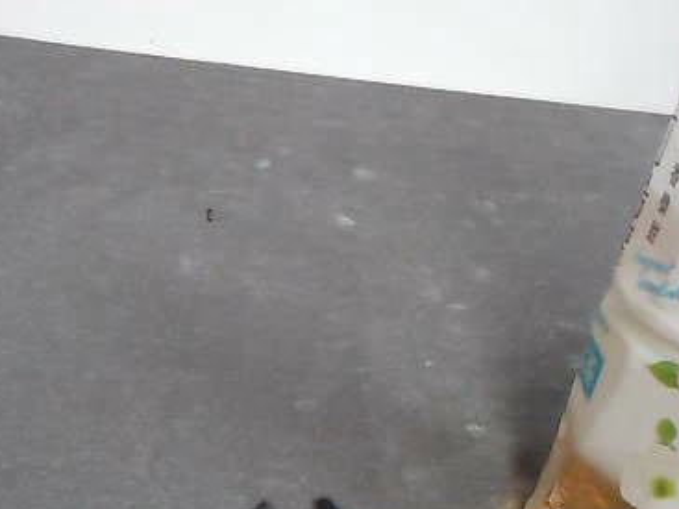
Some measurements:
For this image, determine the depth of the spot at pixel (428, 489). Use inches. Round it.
Around 12in.
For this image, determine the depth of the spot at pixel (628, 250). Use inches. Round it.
Around 9in.
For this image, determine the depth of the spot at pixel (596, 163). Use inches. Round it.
Around 24in.
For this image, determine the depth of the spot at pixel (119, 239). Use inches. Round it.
Around 17in.
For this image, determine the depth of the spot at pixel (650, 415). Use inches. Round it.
Around 9in.
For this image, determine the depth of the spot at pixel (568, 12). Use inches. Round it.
Around 28in.
